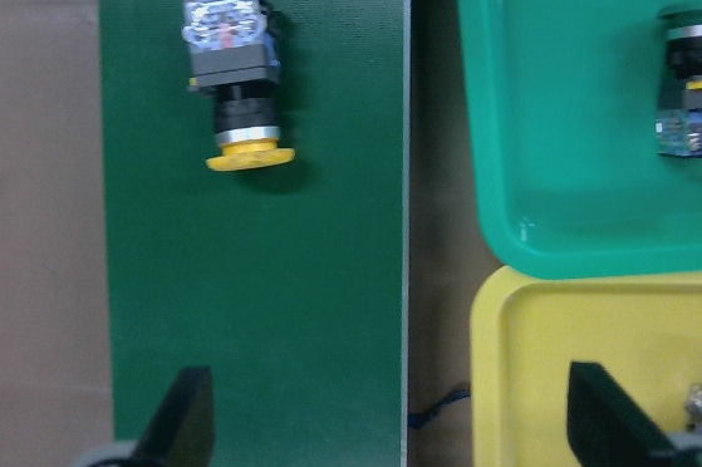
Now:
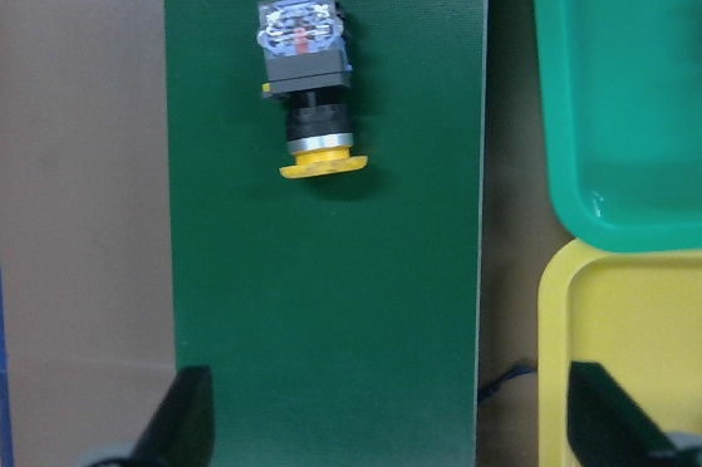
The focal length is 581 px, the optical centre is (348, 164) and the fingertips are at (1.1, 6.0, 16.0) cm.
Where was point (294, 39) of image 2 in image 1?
[219, 34]
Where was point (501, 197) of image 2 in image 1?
[436, 222]
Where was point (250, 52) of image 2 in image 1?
[179, 50]
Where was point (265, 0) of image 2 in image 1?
out of view
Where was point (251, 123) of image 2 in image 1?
[181, 117]
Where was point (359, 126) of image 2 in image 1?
[288, 121]
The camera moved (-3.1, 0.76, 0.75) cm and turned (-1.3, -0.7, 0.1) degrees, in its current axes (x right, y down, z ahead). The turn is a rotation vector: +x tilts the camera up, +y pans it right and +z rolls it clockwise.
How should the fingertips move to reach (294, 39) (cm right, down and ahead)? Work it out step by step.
In image 1: (219, 34)
Lens distortion: small
Corrected for the turn = (219, 34) rotated by (1.3, 0.7, -0.1) degrees = (226, 21)
Parallax in x = 226 - 294 = -68 px
Pixels from centre = 226 - 348 = -122 px
Depth = (focal length × move right - pixels from centre × move ahead) / parallax = (581 × (-3.1) - (-122) × 0.75) / (-68) = (-1801.1 - (-91.5)) / (-68) = -1709.6 / (-68) = 25.1 cm
Right of the camera = (x - centre x) × depth / focal length = (294 - 348) × 25.1 / 581 = -2.3 cm
Down from the camera = (y - centre y) × depth / focal length = (39 - 164) × 25.1 / 581 = -5.4 cm
From the fingertips = (right, down, depth) - fingertips = (-2.3, -5.4, 25.1) - (1.1, 6.0, 16.0) = (-3.4, -11.4, 9.1) cm
Between the fingers? no
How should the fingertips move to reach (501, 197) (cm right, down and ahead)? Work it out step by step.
In image 1: (436, 222)
Lens distortion: small
Corrected for the turn = (436, 222) rotated by (1.3, 0.7, -0.1) degrees = (443, 209)
Parallax in x = 443 - 501 = -58 px
Pixels from centre = 443 - 348 = 95 px
Depth = (focal length × move right - pixels from centre × move ahead) / parallax = (581 × (-3.1) - 95 × 0.75) / (-58) = (-1801.1 - 71.25) / (-58) = -1872.35 / (-58) = 32.3 cm
Right of the camera = (x - centre x) × depth / focal length = (501 - 348) × 32.3 / 581 = 8.5 cm
Down from the camera = (y - centre y) × depth / focal length = (197 - 164) × 32.3 / 581 = 1.8 cm
From the fingertips = (right, down, depth) - fingertips = (8.5, 1.8, 32.3) - (1.1, 6.0, 16.0) = (7.4, -4.2, 16.3) cm
Between the fingers? no
